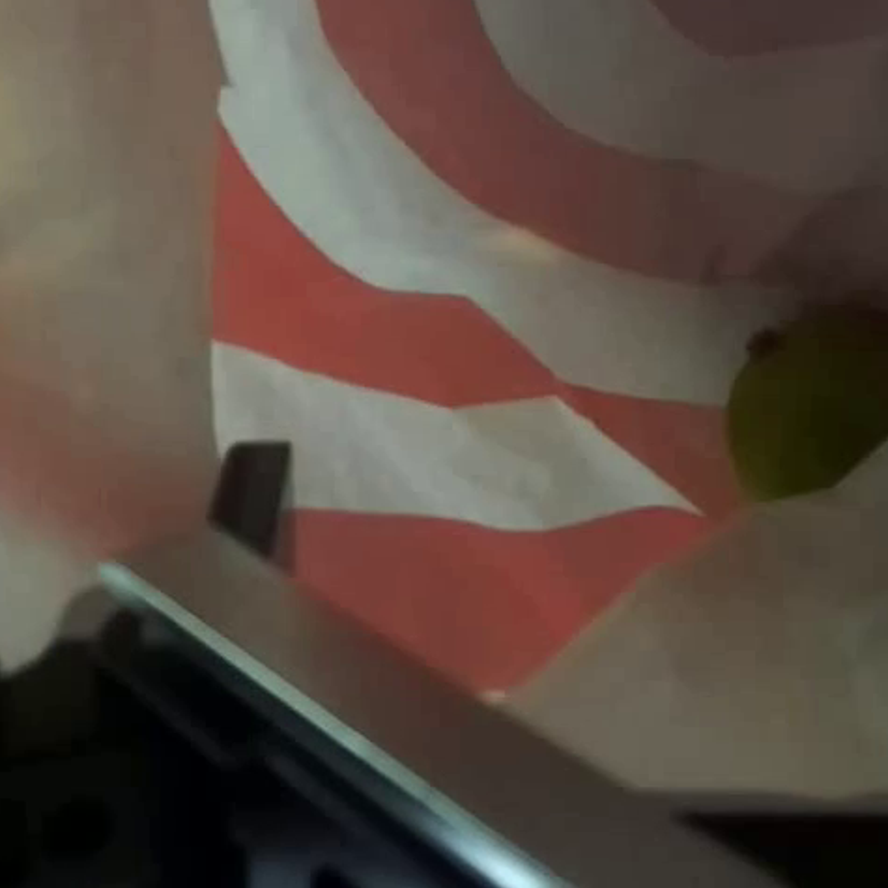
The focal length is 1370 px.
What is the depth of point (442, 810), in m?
0.082
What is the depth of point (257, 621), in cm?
11.0
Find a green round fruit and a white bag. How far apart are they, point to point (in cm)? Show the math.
Green round fruit: at (823, 399), depth ≈ 21.5 cm
White bag: at (511, 470), depth ≈ 25.7 cm
Offset in the image plane ≈ 4.9 cm
Depth offset = 25.7 - 21.5 = 4.2 cm
Distance = √(offset in the image plane² + depth offset²) = √(4.9² + 4.2²) = 6.5 cm
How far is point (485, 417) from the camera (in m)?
0.251
